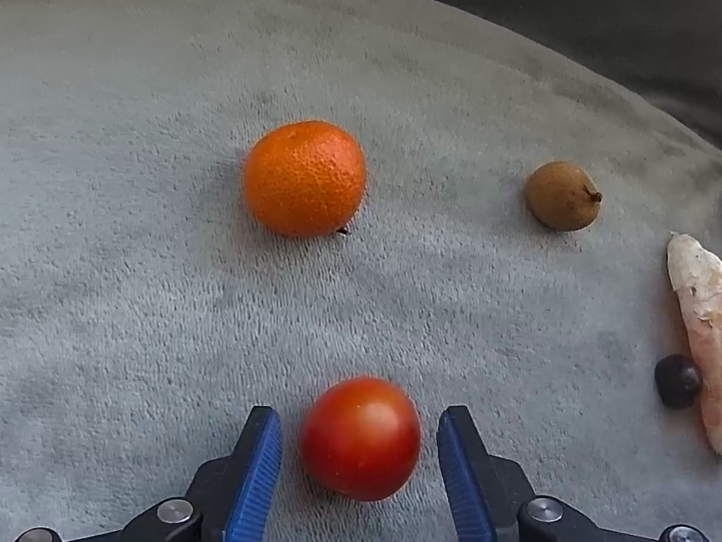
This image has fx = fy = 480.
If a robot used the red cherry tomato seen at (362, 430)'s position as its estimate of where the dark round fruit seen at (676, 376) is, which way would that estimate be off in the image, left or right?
left
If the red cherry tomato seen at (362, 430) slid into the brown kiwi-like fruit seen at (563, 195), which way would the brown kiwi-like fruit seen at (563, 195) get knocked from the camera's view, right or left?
right
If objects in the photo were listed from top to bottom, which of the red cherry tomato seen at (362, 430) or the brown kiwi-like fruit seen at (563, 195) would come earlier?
the brown kiwi-like fruit
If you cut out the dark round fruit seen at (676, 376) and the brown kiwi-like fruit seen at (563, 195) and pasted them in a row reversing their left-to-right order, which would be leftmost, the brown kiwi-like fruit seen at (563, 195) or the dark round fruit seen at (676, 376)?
the dark round fruit
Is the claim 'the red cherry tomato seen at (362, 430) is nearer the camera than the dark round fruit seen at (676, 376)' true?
yes
